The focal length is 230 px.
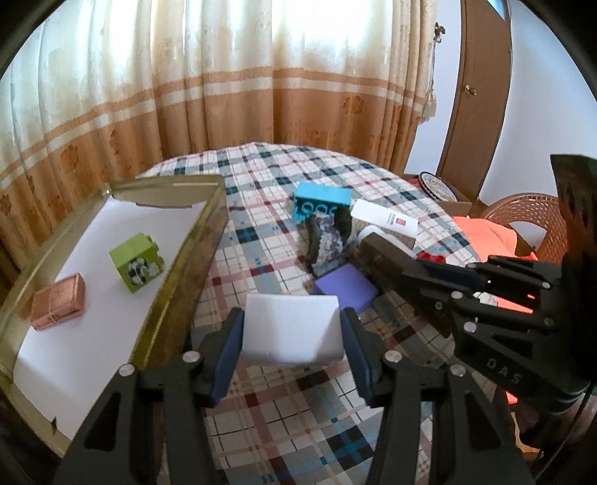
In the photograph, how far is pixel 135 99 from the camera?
0.390 m

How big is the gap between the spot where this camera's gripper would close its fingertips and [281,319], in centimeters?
1.7

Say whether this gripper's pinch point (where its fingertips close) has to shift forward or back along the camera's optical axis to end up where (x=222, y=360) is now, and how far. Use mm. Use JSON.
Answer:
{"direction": "back", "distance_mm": 53}

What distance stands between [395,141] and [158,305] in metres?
0.924

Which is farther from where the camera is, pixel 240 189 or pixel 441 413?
pixel 240 189

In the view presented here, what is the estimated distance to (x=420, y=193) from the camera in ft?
1.043

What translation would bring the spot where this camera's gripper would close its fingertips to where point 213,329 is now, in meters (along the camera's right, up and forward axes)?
(-0.059, -0.021, 0.029)

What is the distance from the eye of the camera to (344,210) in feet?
0.677

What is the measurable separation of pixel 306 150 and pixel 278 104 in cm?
27.6

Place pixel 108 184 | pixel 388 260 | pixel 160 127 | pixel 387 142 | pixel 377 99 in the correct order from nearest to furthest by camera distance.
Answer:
pixel 388 260 < pixel 108 184 < pixel 160 127 < pixel 377 99 < pixel 387 142

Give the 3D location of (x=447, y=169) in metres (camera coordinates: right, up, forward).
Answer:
(0.997, 0.550, 1.140)

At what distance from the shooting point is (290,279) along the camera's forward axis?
198mm

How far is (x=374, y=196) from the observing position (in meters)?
0.306

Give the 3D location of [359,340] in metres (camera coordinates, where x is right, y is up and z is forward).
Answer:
(0.028, -0.036, 0.088)

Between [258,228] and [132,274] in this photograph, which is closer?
[132,274]

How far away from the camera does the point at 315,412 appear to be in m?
0.116

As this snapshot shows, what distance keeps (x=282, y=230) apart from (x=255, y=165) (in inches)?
7.43

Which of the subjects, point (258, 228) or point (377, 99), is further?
point (377, 99)

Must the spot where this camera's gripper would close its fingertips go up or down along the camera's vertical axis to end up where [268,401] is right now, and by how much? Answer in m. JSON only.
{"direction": "down", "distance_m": 0.057}

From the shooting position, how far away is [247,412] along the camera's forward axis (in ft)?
0.374

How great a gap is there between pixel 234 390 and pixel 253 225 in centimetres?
17.4

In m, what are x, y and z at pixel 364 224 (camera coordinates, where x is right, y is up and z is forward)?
(0.075, 0.032, 0.226)

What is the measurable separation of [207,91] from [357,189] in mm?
462

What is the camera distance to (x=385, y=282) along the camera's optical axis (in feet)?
0.526

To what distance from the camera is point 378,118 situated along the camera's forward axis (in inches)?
25.32

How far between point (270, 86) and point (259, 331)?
0.591 metres

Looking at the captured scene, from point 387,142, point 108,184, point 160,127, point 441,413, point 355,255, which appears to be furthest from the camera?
point 387,142
